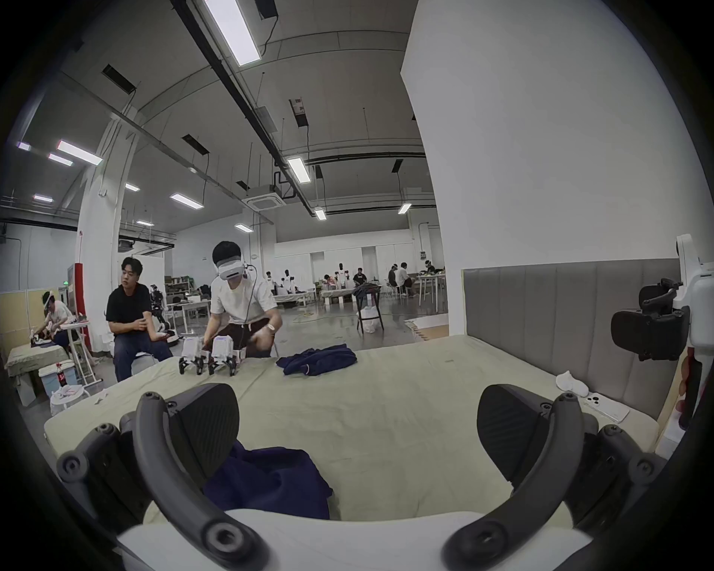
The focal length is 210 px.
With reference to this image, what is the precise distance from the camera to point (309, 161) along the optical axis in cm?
445.5

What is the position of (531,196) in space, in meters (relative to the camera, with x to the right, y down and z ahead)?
(0.714, -0.365, 0.629)

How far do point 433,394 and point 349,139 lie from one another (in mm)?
6950

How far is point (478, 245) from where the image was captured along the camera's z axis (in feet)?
3.676

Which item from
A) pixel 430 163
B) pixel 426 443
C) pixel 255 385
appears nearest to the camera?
pixel 426 443

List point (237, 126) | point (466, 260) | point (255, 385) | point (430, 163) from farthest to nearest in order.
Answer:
point (237, 126), point (430, 163), point (466, 260), point (255, 385)

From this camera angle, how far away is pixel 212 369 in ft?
2.746

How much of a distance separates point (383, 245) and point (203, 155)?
7243 mm

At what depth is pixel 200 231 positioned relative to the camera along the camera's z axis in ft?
26.464

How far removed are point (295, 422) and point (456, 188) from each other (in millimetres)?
1541

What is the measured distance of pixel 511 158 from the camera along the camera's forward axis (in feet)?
2.239

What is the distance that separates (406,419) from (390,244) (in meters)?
8.070

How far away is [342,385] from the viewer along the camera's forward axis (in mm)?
736

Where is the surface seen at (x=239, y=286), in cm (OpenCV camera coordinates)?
(-77.5, 0.3, 127.4)

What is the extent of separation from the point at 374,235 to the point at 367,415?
318.57 inches

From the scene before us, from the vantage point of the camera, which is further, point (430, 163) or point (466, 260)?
point (430, 163)

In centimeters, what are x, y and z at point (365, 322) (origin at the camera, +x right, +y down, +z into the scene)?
(13.5, 57.4, 324.3)

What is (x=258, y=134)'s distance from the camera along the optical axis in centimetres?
294.6

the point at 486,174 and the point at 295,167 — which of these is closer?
the point at 486,174

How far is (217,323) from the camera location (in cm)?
127.1

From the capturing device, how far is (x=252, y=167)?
20.256ft

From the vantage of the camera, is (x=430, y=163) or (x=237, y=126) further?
(x=237, y=126)

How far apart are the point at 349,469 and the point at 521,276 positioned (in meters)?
0.838
